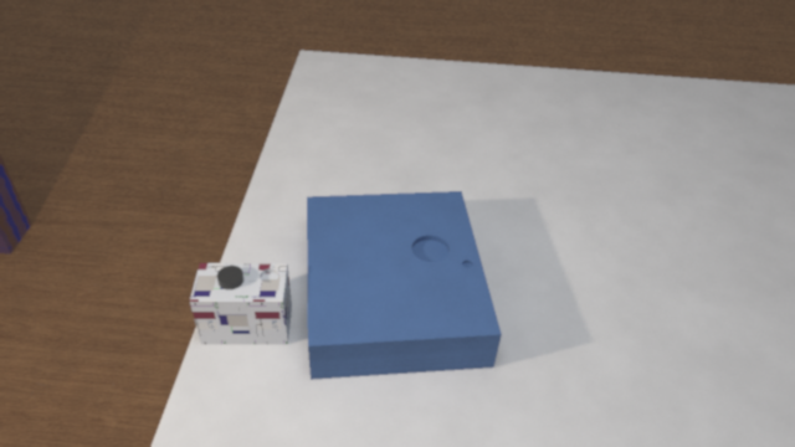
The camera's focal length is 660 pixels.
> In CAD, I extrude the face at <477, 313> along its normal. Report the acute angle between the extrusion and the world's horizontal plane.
90 degrees.
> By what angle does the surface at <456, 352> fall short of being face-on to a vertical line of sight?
90 degrees.
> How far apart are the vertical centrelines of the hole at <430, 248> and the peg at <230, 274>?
19 cm.
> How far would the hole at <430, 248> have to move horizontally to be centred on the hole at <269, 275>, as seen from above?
15 cm.
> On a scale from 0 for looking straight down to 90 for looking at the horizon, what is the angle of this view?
48 degrees.
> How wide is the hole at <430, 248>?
4 cm.
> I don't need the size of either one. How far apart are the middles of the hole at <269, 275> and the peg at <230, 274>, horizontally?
3 cm.
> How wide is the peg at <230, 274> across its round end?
2 cm.
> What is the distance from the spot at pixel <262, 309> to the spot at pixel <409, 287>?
13 cm.
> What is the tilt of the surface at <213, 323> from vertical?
0 degrees.
